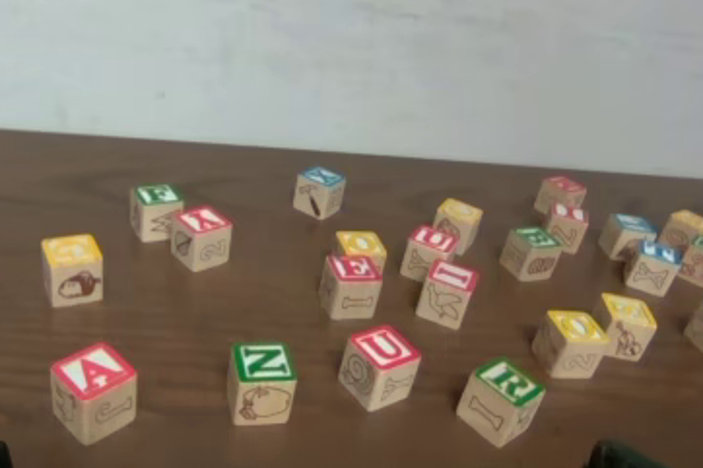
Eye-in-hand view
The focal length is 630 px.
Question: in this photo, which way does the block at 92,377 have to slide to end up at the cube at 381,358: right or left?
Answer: right

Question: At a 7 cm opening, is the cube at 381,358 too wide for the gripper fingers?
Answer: no

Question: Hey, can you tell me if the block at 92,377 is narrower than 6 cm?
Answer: yes

